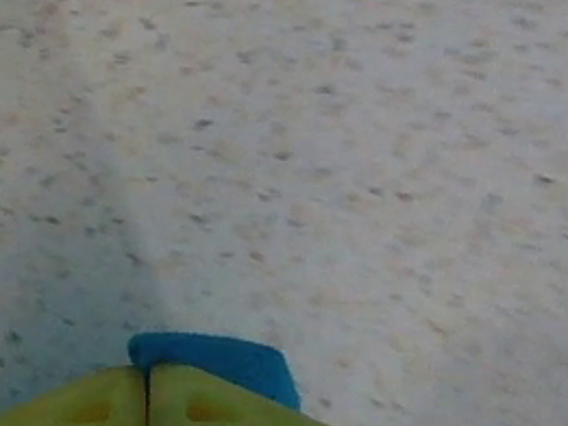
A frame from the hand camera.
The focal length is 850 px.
Pixel (460,407) has a depth from the camera of 0.250 m.
From the lens, pixel (490,68) is about 0.257 m away.
The estimated distance from pixel (497,274) to pixel (325,370) is 0.057 m.
Between pixel (164,398) and pixel (562,324), the one lying at greater depth is pixel (562,324).
From where the picture was taken, pixel (325,370) is about 0.238 m away.
The z-distance from the camera to pixel (344,366) is 0.240 m.
